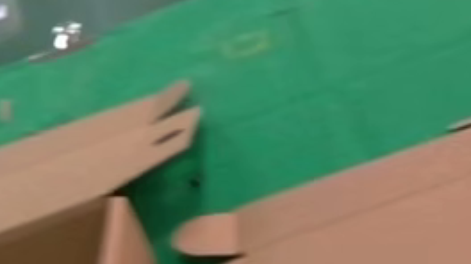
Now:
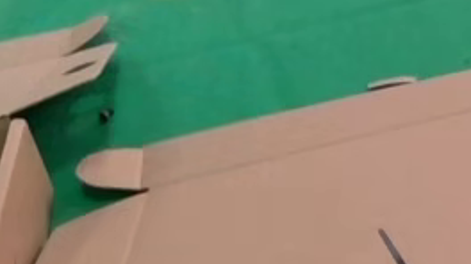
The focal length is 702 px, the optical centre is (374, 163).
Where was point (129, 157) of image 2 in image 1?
[223, 223]
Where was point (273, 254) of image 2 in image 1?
out of view
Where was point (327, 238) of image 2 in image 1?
out of view
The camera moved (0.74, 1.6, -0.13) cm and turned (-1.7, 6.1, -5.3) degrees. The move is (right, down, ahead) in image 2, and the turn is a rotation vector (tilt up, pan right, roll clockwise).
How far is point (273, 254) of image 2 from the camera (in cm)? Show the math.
Match in image 1: out of view, so can't triangulate
Depth by eye: about 29.5 cm
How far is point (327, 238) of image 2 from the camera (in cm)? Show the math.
Match in image 1: out of view, so can't triangulate
Depth by eye: about 29.8 cm
